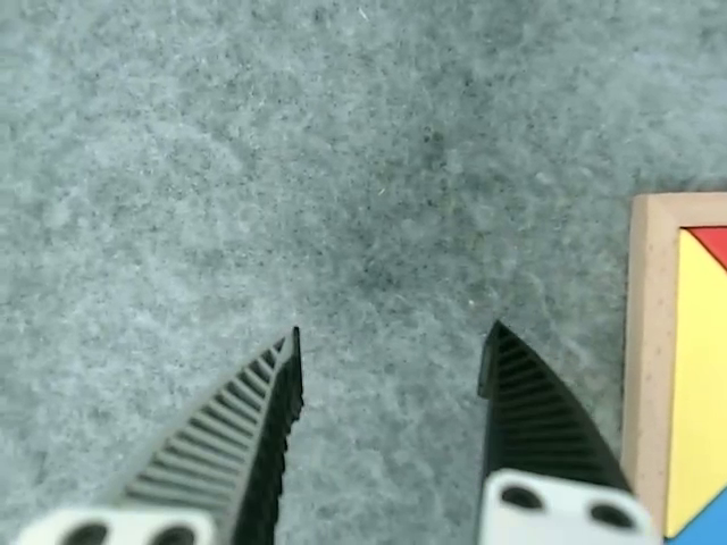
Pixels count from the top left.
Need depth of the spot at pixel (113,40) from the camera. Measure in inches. Approx. 6 inches.
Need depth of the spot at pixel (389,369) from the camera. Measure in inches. Approx. 6 inches.
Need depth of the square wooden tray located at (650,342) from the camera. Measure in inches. Approx. 6 inches.
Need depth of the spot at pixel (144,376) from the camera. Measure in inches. Approx. 6 inches.
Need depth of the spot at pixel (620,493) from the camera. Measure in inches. Approx. 3 inches.
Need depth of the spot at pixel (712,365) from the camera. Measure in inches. Approx. 6 inches.
